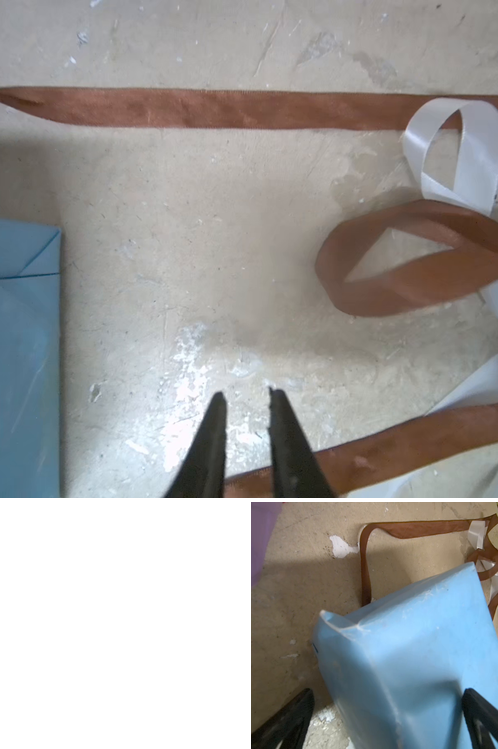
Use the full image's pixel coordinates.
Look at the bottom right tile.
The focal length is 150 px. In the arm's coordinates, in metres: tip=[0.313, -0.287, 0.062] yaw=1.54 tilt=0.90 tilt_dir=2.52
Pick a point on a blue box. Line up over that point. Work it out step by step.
Blue box: at (409, 642)
Where the gripper would land: (390, 697)
Gap right in the image ≈ -0.006 m (measured in the arm's xy plane; from this camera angle, the point appears right of the landing spot)
Gap up in the image ≈ 0.031 m
Image right, in the arm's axes = (cos(yaw), sin(yaw)) = (cos(1.54), sin(1.54)) = (0.031, 1.000)
Image up, in the arm's axes = (-sin(yaw), cos(yaw)) = (-1.000, 0.031)
Move = gap right · image right + gap up · image up = -0.006 · (0.031, 1.000) + 0.031 · (-1.000, 0.031) = (-0.031, -0.005) m
New position = tip + move = (0.313, -0.287) + (-0.031, -0.005) = (0.282, -0.292) m
Length of the move = √((-0.031)² + (-0.005)²) = 0.031 m
Lined up to begin with (within 0.02 m)? 0.031 ≥ 0.02, so no
